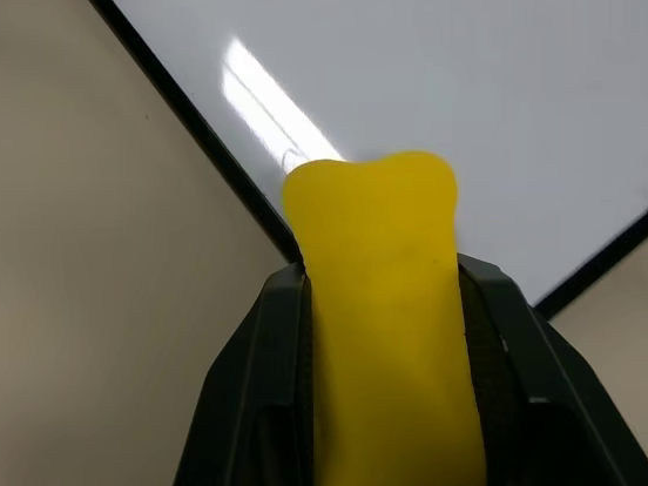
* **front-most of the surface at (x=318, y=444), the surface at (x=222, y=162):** The surface at (x=318, y=444)
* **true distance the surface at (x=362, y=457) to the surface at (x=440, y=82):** 92 mm
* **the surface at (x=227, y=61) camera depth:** 122 mm
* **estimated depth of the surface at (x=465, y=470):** 71 mm
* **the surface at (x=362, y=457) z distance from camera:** 75 mm
